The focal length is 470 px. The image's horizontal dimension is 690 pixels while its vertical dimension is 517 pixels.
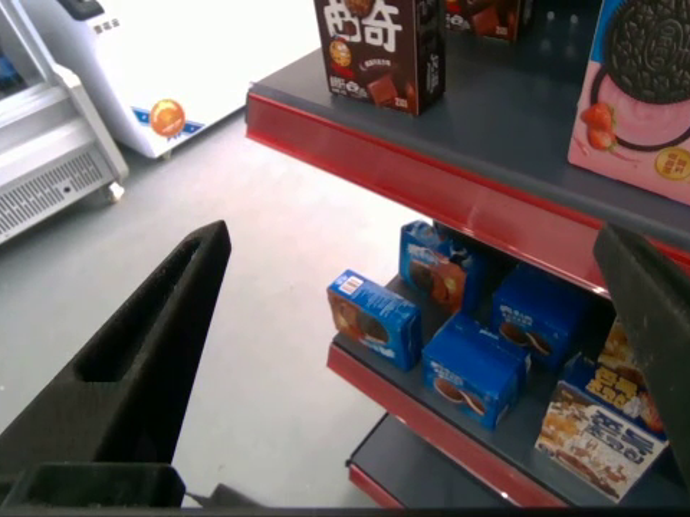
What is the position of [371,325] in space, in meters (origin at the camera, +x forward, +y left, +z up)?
(0.642, -0.040, -0.092)

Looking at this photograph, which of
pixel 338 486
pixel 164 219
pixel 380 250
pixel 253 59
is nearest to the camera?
pixel 338 486

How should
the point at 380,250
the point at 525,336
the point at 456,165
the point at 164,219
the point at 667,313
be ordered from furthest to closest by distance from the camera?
the point at 164,219
the point at 380,250
the point at 525,336
the point at 456,165
the point at 667,313

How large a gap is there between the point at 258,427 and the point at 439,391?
69.4cm

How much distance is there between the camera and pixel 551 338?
59.4cm

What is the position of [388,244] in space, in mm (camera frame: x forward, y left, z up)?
(1502, -150, 44)

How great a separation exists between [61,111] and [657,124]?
1.96 metres

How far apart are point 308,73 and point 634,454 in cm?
48.2

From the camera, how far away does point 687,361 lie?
3.26 inches

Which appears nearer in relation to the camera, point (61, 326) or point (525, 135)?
point (525, 135)

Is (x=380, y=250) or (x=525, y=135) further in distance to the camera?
(x=380, y=250)

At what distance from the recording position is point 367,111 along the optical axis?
378 millimetres

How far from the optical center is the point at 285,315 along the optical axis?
1392 mm

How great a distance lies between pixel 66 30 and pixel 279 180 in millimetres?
900

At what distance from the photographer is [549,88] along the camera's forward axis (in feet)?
1.20

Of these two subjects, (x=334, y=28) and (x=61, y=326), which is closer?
(x=334, y=28)

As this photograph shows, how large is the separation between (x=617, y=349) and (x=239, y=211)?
4.579 ft

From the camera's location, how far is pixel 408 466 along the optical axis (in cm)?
89.0

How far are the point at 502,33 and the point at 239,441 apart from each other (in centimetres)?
106.0

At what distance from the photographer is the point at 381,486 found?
34.82 inches

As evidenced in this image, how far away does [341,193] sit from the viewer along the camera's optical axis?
170.2cm

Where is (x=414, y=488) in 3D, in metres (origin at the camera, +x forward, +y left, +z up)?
(0.858, -0.134, -0.430)

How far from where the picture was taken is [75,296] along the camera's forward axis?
1.59 metres
